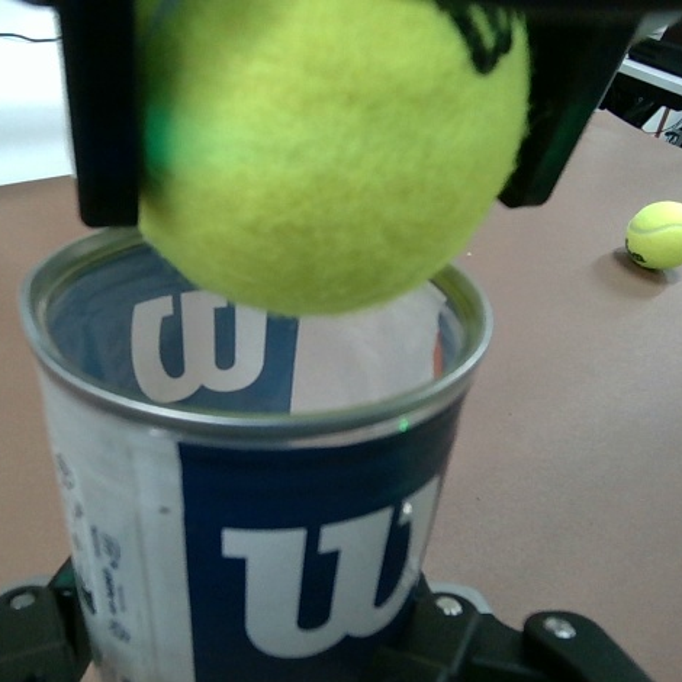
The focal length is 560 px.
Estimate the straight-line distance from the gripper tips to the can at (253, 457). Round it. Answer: 10 centimetres
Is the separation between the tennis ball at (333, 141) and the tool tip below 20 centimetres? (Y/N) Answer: Y
